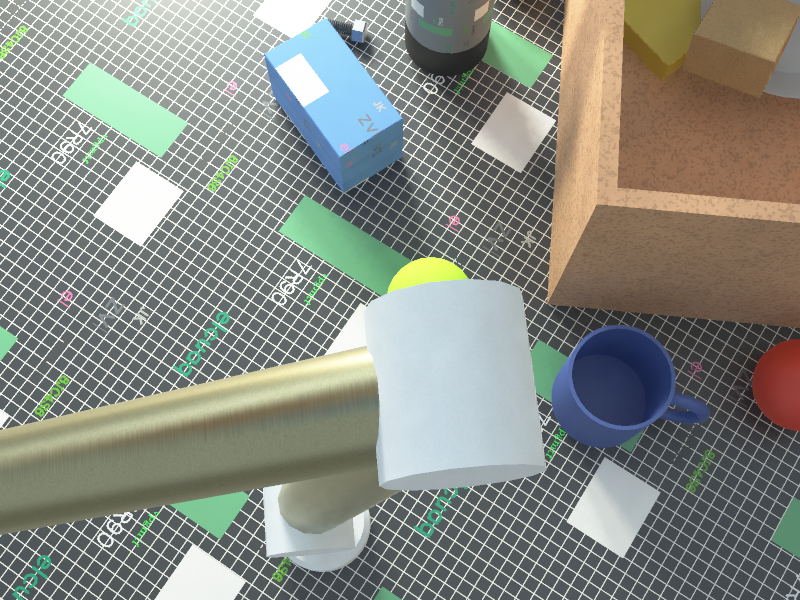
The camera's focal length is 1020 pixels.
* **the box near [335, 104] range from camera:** 82.5 cm
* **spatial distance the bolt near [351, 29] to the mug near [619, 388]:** 39.6 cm
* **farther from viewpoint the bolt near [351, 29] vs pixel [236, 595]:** the bolt near [351, 29]
